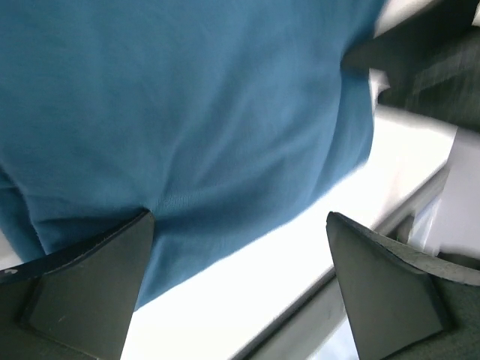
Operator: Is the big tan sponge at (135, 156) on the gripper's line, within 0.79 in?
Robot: I don't see any big tan sponge in this image.
